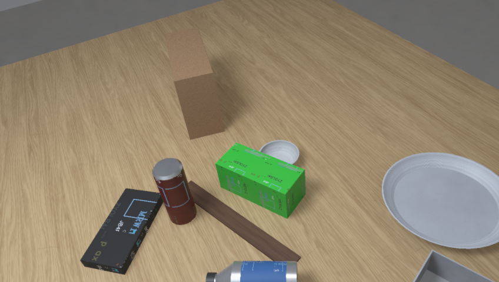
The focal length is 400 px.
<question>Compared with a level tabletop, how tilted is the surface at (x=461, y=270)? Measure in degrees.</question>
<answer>Approx. 90°.</answer>
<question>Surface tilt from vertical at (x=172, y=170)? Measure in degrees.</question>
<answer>Approx. 89°.</answer>
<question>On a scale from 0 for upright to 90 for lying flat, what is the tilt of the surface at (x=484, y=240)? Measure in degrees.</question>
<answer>Approx. 49°.</answer>
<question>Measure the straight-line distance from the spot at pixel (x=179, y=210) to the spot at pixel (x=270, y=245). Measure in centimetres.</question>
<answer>Approx. 18 centimetres.</answer>
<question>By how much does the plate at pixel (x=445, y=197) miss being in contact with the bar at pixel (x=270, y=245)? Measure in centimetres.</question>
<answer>Approx. 17 centimetres.</answer>
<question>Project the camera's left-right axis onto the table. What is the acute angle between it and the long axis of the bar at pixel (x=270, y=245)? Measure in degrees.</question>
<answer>Approx. 43°.</answer>
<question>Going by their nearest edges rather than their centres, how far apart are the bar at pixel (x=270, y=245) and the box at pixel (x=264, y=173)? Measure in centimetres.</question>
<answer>Approx. 3 centimetres.</answer>
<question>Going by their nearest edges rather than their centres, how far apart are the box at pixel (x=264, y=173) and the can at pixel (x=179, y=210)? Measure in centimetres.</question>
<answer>Approx. 7 centimetres.</answer>
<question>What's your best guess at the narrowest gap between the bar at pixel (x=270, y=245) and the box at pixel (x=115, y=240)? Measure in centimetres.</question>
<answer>Approx. 3 centimetres.</answer>
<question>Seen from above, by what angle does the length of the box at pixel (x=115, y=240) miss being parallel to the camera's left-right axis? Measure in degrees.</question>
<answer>Approx. 75°.</answer>
